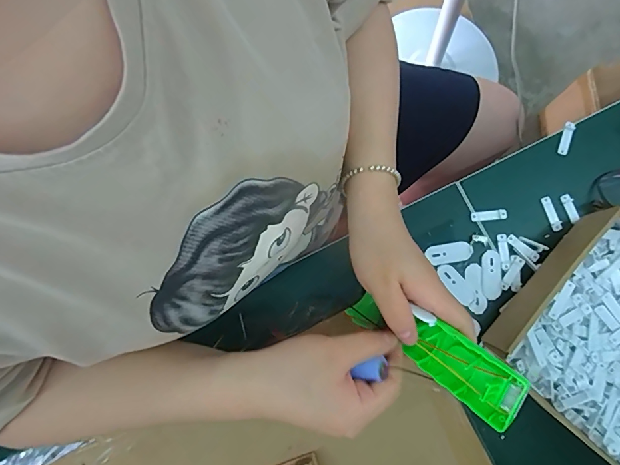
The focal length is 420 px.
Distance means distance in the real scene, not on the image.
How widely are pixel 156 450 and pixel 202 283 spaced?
0.840ft

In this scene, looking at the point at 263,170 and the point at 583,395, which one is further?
the point at 583,395

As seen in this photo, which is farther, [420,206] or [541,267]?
[420,206]

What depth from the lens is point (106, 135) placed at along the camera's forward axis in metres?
0.19

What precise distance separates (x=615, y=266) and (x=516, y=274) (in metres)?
0.09

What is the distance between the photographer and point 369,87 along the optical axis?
368 mm

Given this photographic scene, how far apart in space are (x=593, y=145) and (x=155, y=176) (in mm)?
437

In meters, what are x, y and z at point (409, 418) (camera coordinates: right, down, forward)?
(0.099, 0.184, 0.411)

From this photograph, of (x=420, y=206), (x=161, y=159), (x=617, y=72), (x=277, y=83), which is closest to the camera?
(x=161, y=159)

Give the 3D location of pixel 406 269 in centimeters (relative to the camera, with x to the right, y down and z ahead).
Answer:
(7.6, 2.9, 32.5)

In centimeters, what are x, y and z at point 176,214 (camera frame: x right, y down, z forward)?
(-7.2, -1.0, 24.1)

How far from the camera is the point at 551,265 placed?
1.276 feet

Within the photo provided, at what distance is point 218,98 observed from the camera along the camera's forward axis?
219mm

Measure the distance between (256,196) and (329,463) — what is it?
0.29 meters

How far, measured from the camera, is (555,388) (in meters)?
0.36

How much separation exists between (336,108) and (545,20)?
123.0 centimetres

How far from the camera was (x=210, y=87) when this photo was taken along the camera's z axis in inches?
8.43

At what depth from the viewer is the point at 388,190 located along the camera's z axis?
0.36 metres

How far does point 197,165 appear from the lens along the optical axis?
0.762 ft

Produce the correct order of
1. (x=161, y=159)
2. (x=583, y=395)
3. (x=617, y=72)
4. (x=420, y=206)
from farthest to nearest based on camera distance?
1. (x=617, y=72)
2. (x=420, y=206)
3. (x=583, y=395)
4. (x=161, y=159)

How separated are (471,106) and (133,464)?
615mm

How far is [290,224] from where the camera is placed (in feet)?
1.03

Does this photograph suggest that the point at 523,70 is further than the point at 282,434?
Yes
